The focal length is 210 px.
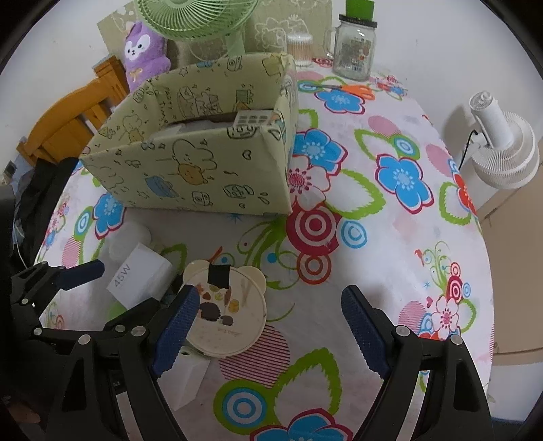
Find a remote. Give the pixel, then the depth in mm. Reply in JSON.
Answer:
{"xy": [253, 118], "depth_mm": 215}

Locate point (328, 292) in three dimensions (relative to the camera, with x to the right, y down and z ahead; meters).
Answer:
(0.047, 0.049, 0.161)

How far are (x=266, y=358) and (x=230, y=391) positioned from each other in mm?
44

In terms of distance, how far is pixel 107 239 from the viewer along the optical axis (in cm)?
20.2

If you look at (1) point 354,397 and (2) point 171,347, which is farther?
(1) point 354,397

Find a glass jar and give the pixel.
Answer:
(355, 47)

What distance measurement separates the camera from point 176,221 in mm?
200

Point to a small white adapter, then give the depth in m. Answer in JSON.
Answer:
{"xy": [188, 377], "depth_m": 0.110}

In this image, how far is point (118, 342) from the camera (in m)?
0.06

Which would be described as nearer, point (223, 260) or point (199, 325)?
point (199, 325)

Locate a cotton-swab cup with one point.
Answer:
(299, 49)

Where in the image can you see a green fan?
(197, 17)

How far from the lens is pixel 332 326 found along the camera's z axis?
149mm

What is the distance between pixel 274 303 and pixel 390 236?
124mm

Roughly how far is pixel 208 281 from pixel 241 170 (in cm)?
8.8

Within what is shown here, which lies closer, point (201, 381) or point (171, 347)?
point (171, 347)

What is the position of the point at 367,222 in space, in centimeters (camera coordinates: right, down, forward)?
(9.2, -0.9, 18.2)

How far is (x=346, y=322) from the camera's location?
14.9cm

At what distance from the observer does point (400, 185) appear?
197 millimetres

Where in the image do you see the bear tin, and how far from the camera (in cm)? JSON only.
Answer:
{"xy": [225, 311], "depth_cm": 14.9}

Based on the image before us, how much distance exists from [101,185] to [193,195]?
0.22m

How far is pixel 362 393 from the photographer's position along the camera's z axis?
121 mm

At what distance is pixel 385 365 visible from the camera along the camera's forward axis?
5.8 centimetres
